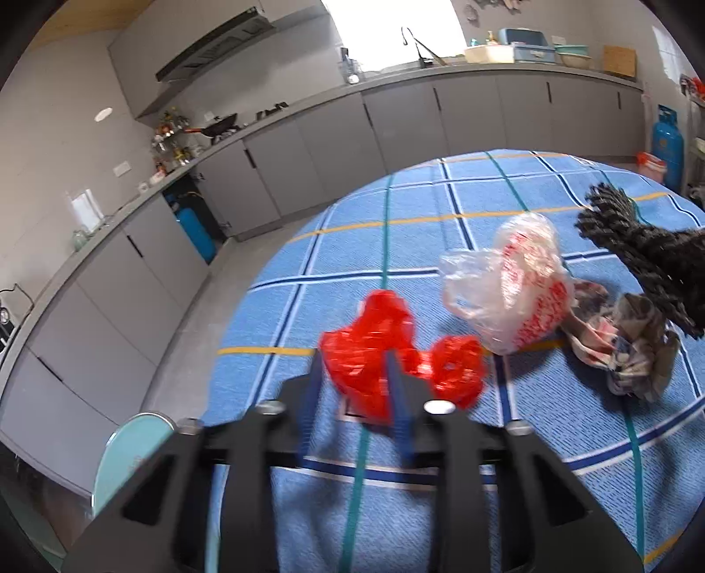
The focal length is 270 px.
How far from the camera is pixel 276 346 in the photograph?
20.3cm

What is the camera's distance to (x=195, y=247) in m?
1.667

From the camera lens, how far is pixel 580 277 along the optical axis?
159mm

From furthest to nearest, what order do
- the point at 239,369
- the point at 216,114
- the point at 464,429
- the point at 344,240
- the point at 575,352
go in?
the point at 216,114, the point at 344,240, the point at 239,369, the point at 575,352, the point at 464,429

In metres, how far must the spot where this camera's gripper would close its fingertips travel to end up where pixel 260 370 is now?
0.093

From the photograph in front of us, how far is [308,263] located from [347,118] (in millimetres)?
1510

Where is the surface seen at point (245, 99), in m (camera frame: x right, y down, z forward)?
(-0.897, -1.584, 1.725)

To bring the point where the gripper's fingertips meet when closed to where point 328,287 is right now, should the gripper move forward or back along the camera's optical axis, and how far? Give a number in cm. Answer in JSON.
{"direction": "forward", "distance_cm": 11.0}

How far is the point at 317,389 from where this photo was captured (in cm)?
9.6

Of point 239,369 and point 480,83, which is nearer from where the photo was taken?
point 239,369

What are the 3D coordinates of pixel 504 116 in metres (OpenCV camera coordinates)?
(0.966, -1.108, 1.278)

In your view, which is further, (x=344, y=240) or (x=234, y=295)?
(x=234, y=295)

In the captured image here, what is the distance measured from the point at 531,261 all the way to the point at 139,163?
257.3cm

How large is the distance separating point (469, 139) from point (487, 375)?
176.7cm

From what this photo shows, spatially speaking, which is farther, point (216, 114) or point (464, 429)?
point (216, 114)

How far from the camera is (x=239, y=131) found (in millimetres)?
1446

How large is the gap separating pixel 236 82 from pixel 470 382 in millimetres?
2538

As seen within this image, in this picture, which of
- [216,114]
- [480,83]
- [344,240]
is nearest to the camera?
[344,240]

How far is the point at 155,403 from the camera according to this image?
102.9 cm

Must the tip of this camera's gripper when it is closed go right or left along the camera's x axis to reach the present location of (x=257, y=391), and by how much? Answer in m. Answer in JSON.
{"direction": "left", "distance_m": 0.067}

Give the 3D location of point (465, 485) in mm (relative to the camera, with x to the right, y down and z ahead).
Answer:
(25, 44, 46)

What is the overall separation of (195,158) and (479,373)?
2095 millimetres

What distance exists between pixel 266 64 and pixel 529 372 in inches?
96.56

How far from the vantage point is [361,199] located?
1.132ft

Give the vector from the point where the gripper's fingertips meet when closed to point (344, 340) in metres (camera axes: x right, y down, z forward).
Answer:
(-0.004, -0.010, 0.003)

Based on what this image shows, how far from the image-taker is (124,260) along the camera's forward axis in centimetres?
99.3

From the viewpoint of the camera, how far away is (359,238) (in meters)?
0.282
